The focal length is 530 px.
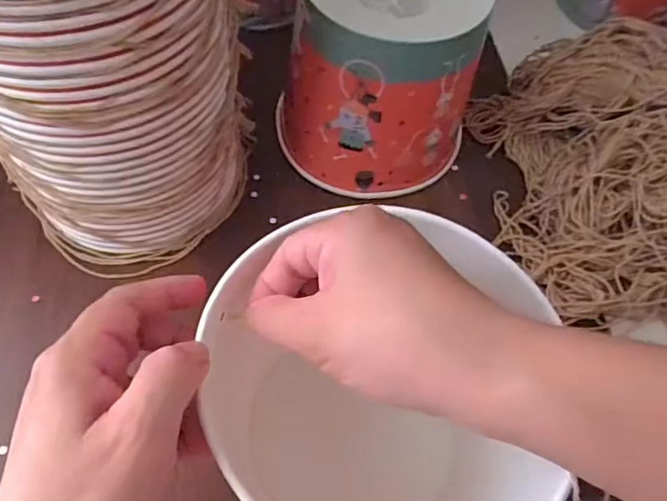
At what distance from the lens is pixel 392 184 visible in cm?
43.5

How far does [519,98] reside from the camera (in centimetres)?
47.0

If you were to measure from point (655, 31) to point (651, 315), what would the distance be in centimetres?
24.3

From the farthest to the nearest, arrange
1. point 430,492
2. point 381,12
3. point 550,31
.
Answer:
point 550,31 > point 381,12 > point 430,492

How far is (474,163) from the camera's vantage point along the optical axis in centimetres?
46.7

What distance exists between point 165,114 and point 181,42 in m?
0.04

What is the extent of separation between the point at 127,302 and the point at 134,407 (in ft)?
0.18

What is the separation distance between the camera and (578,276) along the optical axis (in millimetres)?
390

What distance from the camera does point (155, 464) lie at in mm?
171

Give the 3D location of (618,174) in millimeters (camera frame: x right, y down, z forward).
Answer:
(198, -52, 390)

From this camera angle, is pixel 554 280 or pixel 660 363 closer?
pixel 660 363

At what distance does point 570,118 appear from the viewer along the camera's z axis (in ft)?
1.46

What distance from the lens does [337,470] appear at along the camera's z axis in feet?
1.07

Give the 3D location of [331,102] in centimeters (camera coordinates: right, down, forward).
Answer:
(-0.3, -10.4, 38.1)

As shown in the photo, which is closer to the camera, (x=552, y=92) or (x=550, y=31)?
(x=552, y=92)

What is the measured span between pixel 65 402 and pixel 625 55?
479 mm

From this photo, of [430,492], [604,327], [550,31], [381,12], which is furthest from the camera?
[550,31]

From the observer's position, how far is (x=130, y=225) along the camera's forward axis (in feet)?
1.18

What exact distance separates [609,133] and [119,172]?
0.34 m

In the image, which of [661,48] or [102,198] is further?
[661,48]

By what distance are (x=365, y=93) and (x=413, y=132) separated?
0.05m

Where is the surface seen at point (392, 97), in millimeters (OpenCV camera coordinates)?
(39, -102, 367)

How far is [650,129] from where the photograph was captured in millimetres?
397
